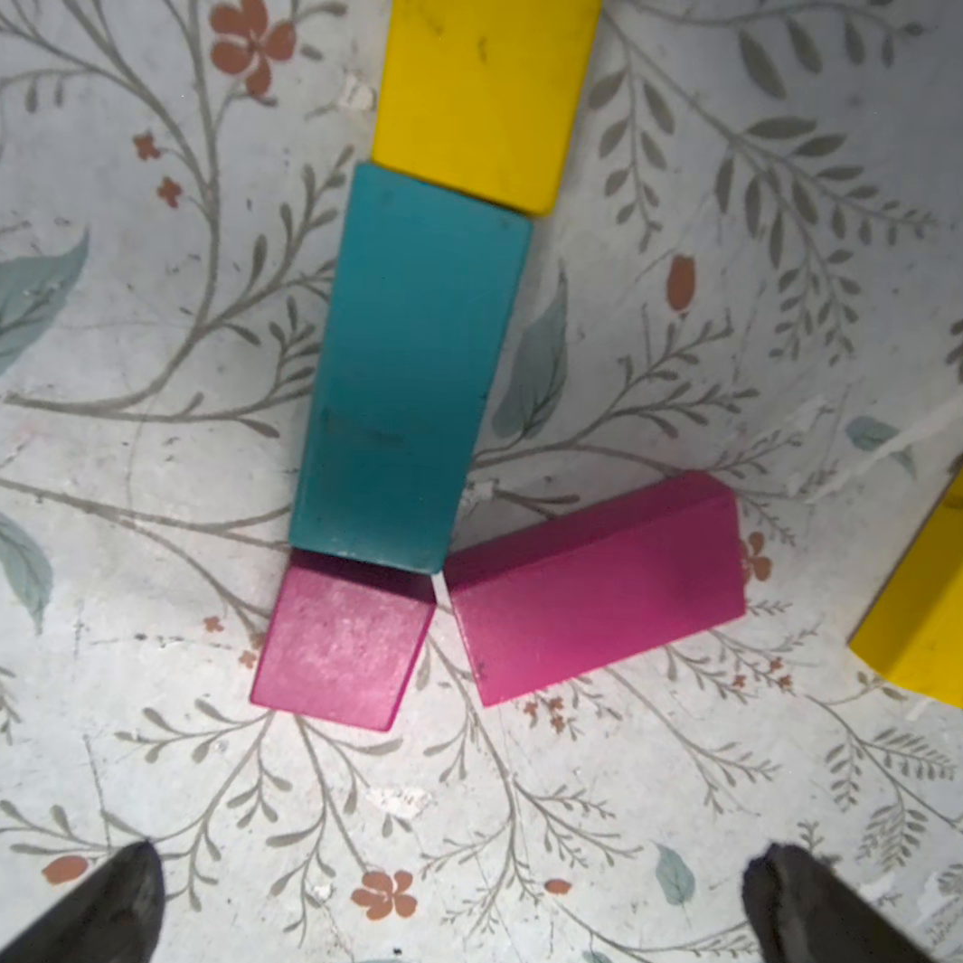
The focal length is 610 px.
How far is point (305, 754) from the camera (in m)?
0.14
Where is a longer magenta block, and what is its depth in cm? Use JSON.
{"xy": [596, 586], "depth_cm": 12.3}
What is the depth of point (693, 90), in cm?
10.7
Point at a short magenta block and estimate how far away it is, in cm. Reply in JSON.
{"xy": [344, 647], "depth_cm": 11.7}
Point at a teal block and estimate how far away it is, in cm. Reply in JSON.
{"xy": [410, 374], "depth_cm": 10.1}
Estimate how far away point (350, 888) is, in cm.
15.7
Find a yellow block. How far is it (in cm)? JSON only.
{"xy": [485, 93], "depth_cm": 9.0}
